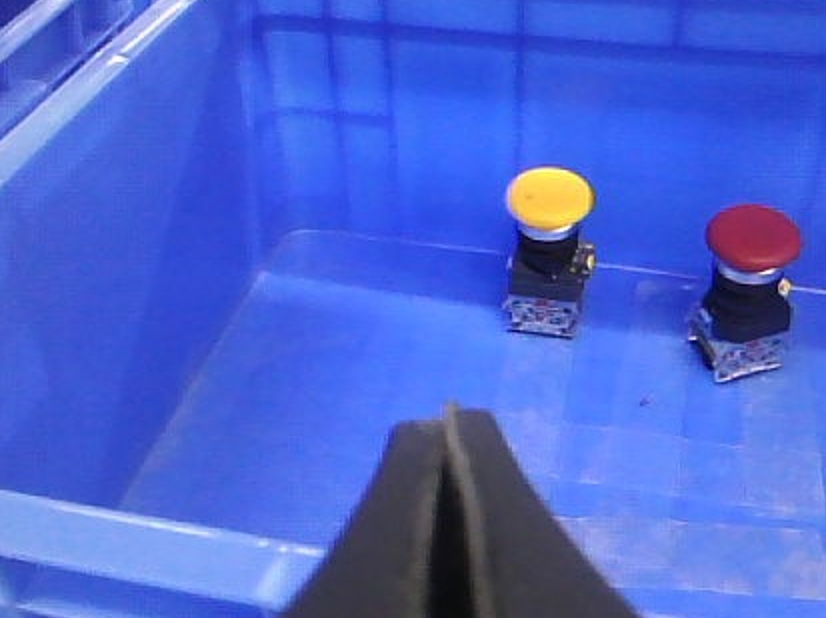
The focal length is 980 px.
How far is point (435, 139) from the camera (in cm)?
47.7
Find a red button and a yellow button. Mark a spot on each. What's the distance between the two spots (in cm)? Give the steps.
Red button: at (755, 239), depth ≈ 39.7 cm
Yellow button: at (549, 199), depth ≈ 42.0 cm
Offset in the image plane ≈ 8.2 cm
Depth offset = 42.0 - 39.7 = 2.3 cm
Distance = √(offset in the image plane² + depth offset²) = √(8.2² + 2.3²) = 8.5 cm
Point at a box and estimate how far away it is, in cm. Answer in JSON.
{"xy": [97, 405], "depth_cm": 36.4}
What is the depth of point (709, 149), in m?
0.44
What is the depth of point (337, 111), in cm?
48.1
